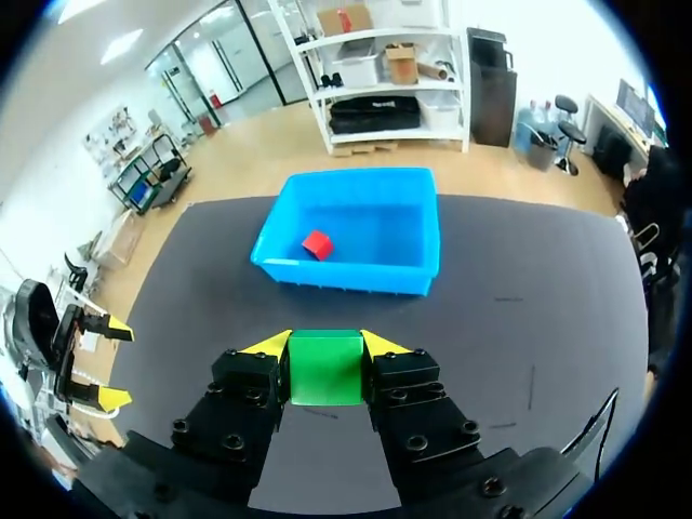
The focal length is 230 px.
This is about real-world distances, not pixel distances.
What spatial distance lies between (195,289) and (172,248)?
194 millimetres

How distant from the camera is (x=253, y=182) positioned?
6.222ft

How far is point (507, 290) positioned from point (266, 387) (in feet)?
1.00

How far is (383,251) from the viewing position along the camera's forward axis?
32.0 centimetres

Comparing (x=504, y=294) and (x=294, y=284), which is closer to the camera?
(x=504, y=294)

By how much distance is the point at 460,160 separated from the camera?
1.39 metres

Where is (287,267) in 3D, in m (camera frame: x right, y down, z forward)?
(-0.057, 0.019, 0.276)

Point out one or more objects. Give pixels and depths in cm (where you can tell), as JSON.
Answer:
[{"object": "box", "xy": [282, 256]}, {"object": "green cube", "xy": [325, 368], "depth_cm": 8.9}]

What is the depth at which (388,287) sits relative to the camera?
0.27 metres

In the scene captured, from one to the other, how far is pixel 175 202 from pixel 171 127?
224.9 centimetres

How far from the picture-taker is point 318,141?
199.1 cm

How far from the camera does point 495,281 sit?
0.25 m

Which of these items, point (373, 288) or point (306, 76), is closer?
point (373, 288)

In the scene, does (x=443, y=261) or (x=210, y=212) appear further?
(x=210, y=212)

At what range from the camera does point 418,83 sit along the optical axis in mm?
1091

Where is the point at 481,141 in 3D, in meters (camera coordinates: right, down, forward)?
(1.209, -0.907, 1.424)

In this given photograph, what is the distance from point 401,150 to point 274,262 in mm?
1661

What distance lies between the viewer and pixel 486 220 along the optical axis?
0.984ft
